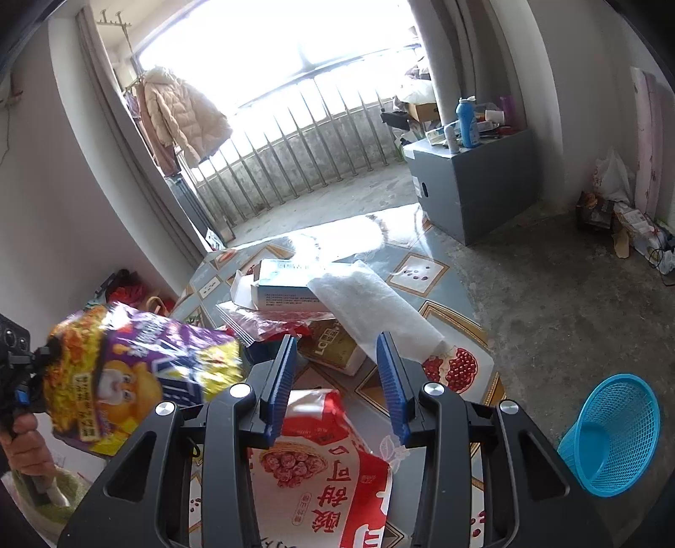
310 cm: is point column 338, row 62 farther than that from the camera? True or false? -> False
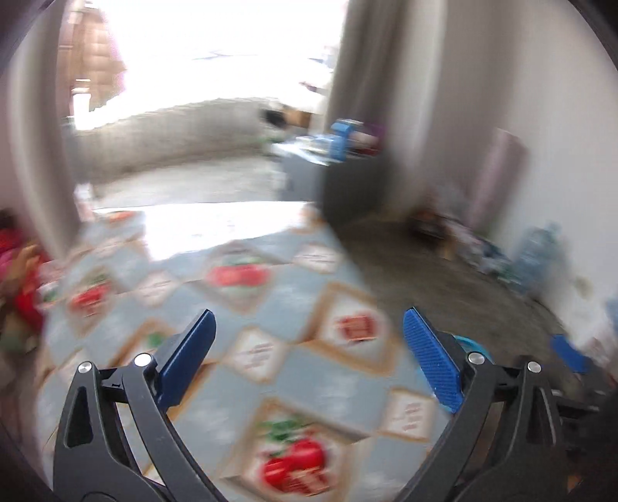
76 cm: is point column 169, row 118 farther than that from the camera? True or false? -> True
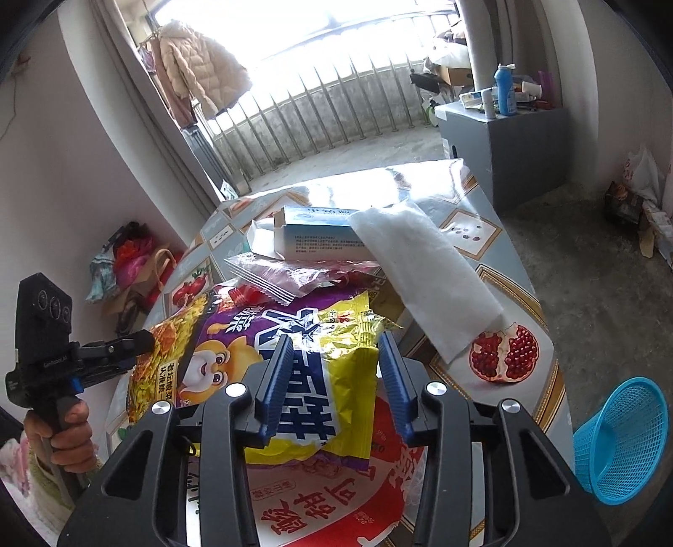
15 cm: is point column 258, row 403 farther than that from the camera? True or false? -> False
